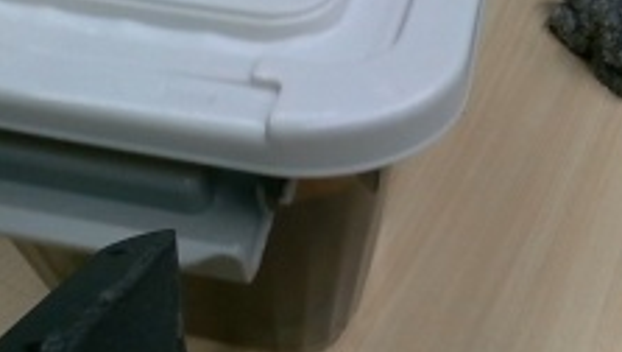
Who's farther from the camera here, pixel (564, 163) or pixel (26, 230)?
pixel (564, 163)
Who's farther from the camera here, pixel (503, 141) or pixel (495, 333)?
pixel (503, 141)
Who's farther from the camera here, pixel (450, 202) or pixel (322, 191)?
pixel (450, 202)
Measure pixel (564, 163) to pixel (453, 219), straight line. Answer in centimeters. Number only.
7.6
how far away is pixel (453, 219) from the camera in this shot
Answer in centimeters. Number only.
28.2
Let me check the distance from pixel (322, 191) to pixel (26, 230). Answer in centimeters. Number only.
6.5
